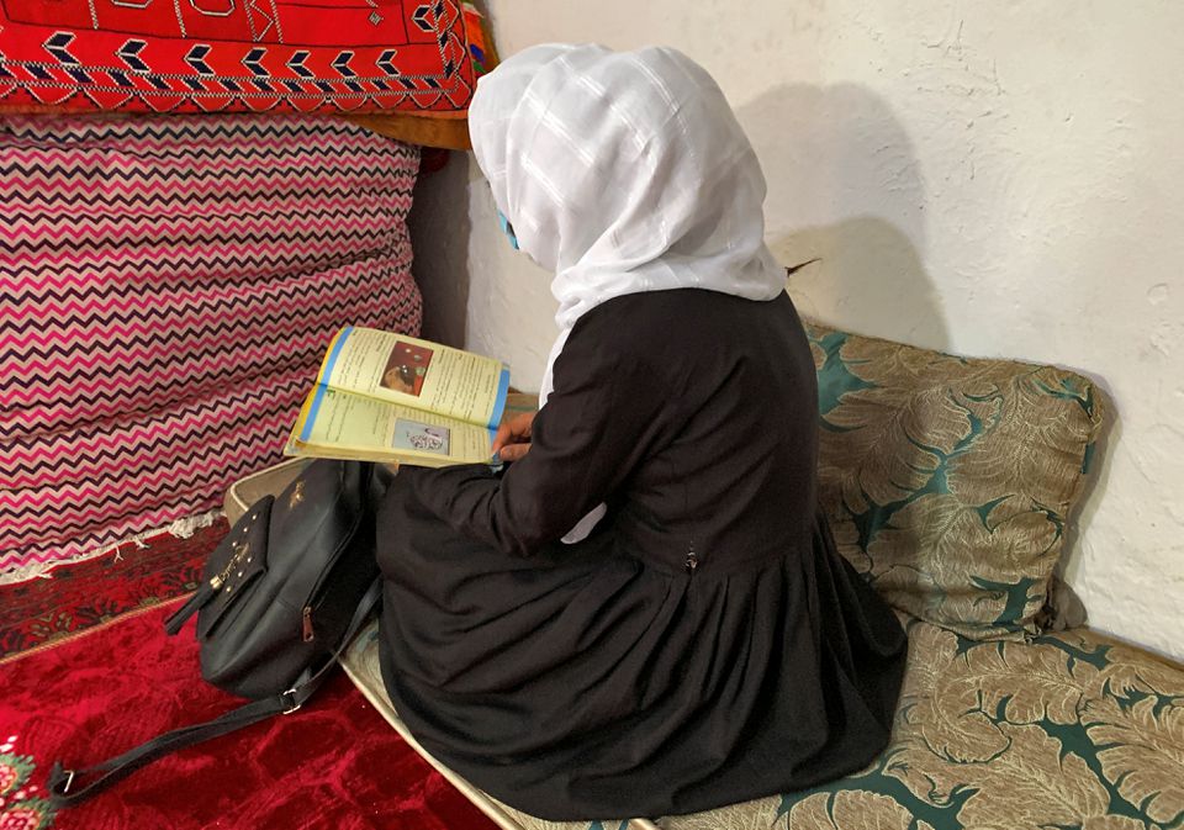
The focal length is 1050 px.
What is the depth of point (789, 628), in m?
1.220
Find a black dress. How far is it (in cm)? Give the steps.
Pixel: (653, 586)
Edge pixels: (530, 812), (782, 297)
Size in pixels = √((782 - 530)² + (812 - 297)²) = 573 px
Physical size ≈ 65.8 cm
Depth = focal length · physical size / size in pixels = 1050 · 65.8 / 573 = 120.6 cm
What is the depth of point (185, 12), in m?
1.659
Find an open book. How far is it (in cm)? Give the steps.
Pixel: (401, 401)
Edge pixels: (305, 403), (505, 401)
Size in pixels = √((505 - 305)² + (403 - 401)²) = 200 px
Physical size ≈ 29.6 cm
Depth = focal length · physical size / size in pixels = 1050 · 29.6 / 200 = 155.4 cm
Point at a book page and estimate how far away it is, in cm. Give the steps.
Pixel: (386, 431)
Edge pixels: (297, 421), (490, 448)
Size in pixels = √((490 - 297)² + (448 - 421)²) = 195 px
Physical size ≈ 26.8 cm
Depth = focal length · physical size / size in pixels = 1050 · 26.8 / 195 = 144.3 cm
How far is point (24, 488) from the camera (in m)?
1.714
